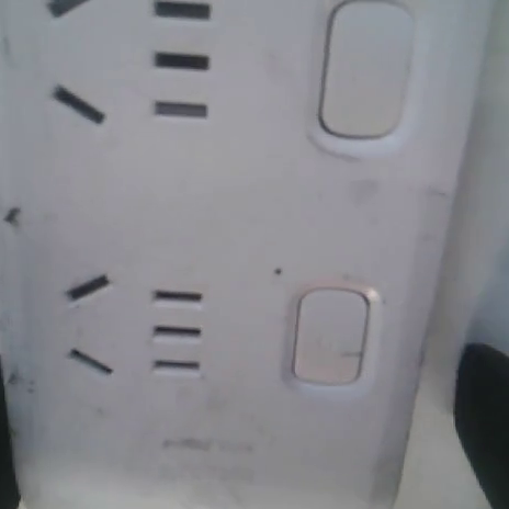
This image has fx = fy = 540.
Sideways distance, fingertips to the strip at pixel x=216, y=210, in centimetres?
Left 0.6 cm
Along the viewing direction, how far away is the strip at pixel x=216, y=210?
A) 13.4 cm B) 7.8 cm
B
